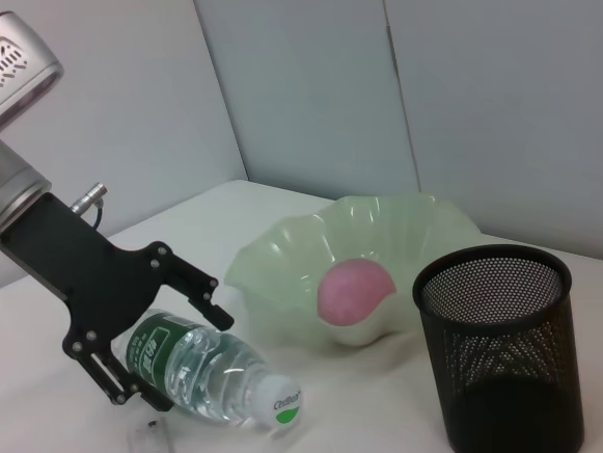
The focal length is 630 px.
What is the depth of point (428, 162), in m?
0.652
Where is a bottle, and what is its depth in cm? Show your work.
Pixel: (208, 368)
Edges: (200, 417), (229, 334)
Size in the image = √((229 − 200)² + (417 − 334)²) = 88 px
Real size ≈ 6.2 cm
Depth = focal length × real size ÷ size in the image = 630 × 6.2 ÷ 88 = 44.4 cm
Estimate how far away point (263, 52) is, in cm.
81.6
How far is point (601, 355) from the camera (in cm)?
42.2
